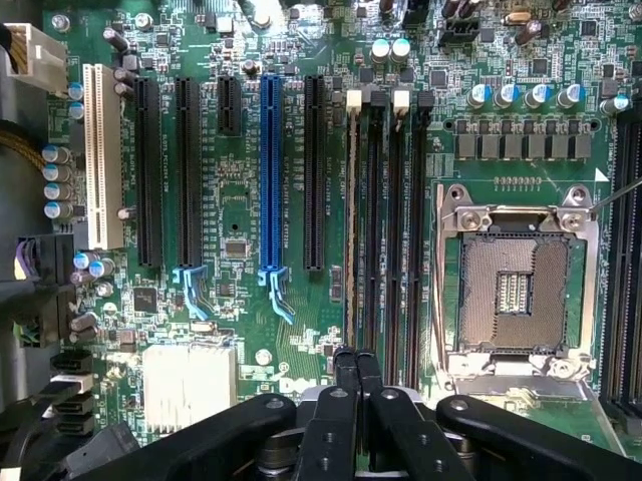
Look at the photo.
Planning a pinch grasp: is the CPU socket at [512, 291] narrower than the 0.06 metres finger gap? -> no
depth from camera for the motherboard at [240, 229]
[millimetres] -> 196 millimetres
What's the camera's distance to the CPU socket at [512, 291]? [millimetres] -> 188 millimetres
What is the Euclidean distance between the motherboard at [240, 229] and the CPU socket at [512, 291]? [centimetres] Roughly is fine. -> 14 centimetres
